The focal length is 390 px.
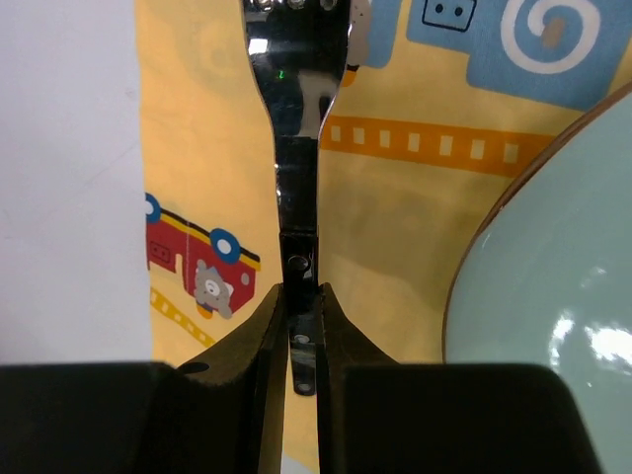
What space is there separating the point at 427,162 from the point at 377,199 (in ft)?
0.076

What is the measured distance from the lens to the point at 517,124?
0.114m

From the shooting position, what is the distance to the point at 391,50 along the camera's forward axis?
4.87 inches

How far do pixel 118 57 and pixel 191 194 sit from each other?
73 millimetres

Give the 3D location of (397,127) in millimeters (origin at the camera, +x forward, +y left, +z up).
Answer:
(132, -27, 38)

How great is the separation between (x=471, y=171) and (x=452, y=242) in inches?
1.02

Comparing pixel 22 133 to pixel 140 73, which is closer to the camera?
pixel 140 73

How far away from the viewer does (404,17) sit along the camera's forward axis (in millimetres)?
118

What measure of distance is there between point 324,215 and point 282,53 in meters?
0.075

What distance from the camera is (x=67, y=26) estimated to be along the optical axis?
194mm

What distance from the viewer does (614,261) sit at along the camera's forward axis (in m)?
0.108

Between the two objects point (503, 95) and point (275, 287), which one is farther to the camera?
point (275, 287)

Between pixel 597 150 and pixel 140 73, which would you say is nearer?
pixel 597 150

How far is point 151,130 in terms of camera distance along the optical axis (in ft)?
0.628

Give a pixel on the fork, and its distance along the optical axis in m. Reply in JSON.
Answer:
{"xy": [296, 118], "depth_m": 0.102}

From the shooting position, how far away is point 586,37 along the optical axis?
3.91 inches

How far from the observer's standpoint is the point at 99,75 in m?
0.196

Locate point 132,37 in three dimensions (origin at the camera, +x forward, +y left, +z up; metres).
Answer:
(0.176, 0.084, 0.092)
